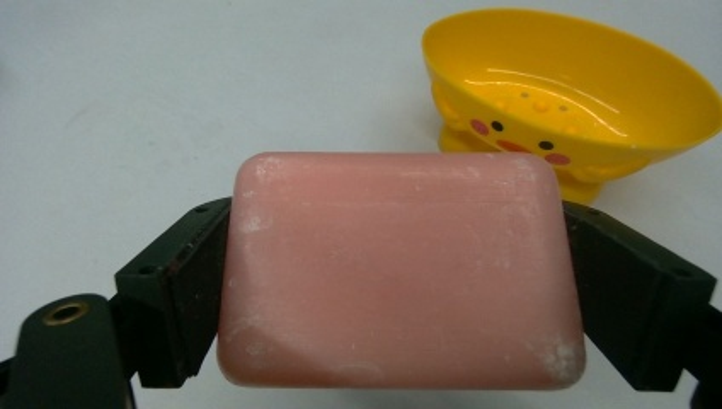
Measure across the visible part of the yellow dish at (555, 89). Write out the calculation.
Physical size ≈ 11.4 cm
Edges: (422, 48), (684, 151)
Apparent size = √((684 − 422)² + (151 − 48)²) = 282 px
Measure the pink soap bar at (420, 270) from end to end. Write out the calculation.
Physical size ≈ 7.3 cm
Edges: (227, 270), (571, 270)
Apparent size = 571 − 227 = 344 px
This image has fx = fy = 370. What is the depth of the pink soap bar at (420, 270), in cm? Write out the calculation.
Distance from the camera = focal length × physical size / apparent size = 370 × 7.3 / 344 = 7.9 cm
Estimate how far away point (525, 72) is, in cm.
19.8
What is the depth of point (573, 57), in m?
0.185
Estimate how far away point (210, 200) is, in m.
0.212
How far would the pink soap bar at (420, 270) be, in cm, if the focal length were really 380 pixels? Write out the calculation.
Distance from the camera = focal length × physical size / apparent size = 380 × 7.3 / 344 = 8.1 cm
